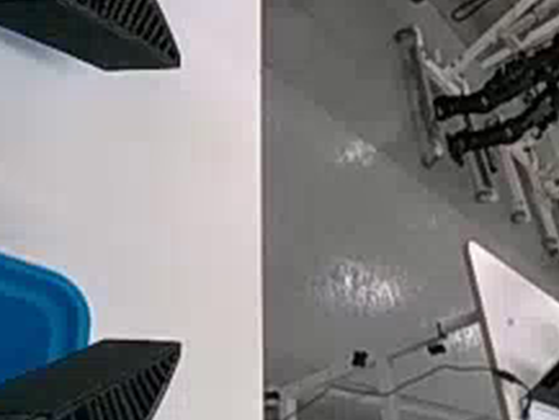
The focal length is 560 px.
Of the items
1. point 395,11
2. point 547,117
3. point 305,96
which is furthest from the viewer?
point 395,11

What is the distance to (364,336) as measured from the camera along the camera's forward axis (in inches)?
75.42

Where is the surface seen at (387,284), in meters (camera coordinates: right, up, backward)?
(0.427, -0.294, -2.169)

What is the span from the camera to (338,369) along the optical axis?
132.5 cm

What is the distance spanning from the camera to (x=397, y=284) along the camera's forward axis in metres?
2.224

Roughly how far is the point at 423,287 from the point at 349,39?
53.43 inches

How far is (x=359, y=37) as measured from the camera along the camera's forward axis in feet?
9.857

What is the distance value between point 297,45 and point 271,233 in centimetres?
103.0

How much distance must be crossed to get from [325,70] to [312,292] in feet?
3.778

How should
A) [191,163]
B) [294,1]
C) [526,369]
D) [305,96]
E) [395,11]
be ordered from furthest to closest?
[395,11]
[294,1]
[305,96]
[526,369]
[191,163]

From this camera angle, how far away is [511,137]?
315.2cm

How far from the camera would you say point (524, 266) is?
3497 millimetres

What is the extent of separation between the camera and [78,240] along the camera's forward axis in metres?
0.394

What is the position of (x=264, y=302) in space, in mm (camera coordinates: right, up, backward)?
(-38, -266, -1640)

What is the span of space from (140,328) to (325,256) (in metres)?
1.578

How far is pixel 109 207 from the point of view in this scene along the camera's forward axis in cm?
42.3

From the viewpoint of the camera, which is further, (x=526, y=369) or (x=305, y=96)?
(x=305, y=96)

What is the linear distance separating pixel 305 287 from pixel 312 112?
32.25 inches

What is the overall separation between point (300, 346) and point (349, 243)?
54.3 centimetres

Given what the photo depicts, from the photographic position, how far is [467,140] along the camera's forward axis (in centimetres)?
328.1

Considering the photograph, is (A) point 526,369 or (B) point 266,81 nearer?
(A) point 526,369

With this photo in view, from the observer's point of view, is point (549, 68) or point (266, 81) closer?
point (266, 81)

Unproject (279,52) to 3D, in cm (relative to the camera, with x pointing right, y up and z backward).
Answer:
(0.6, 64.1, -230.1)
